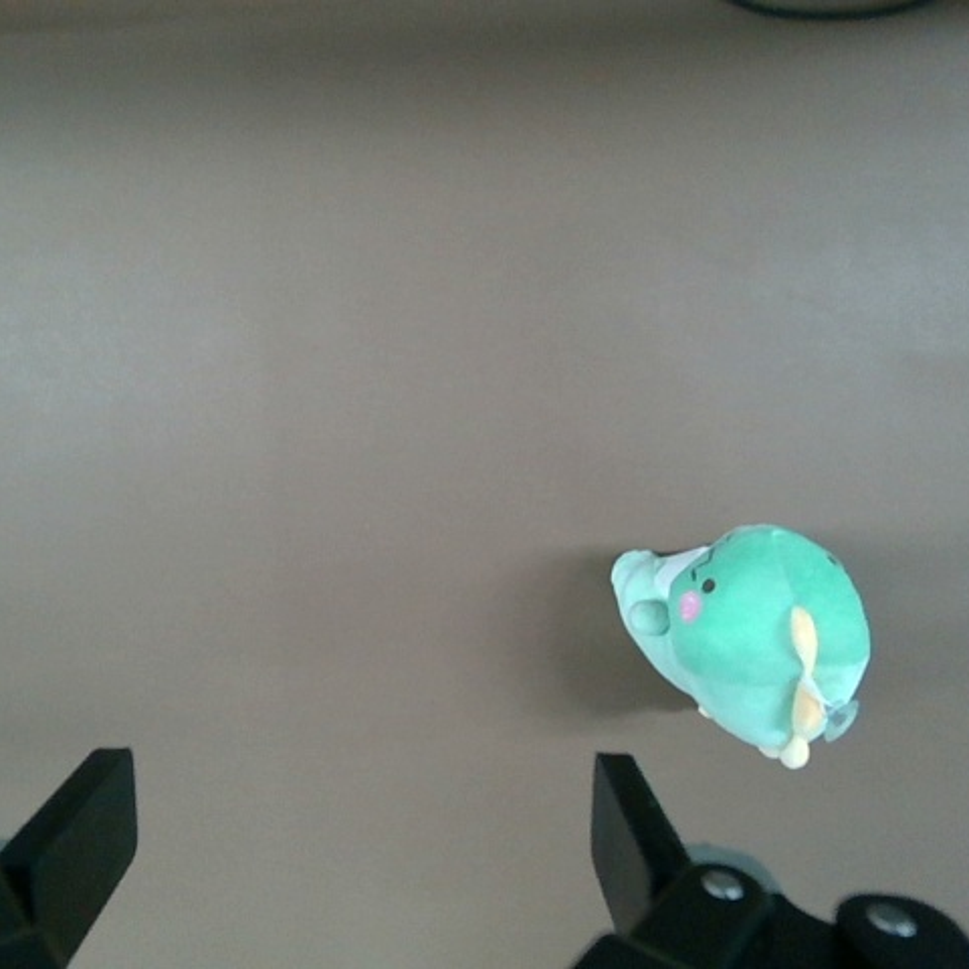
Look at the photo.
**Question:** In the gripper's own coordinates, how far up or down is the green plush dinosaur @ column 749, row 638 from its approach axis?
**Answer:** Down 49 mm.

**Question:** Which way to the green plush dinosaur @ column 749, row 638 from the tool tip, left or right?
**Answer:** Right.

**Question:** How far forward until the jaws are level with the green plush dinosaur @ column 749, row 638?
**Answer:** 242 mm.

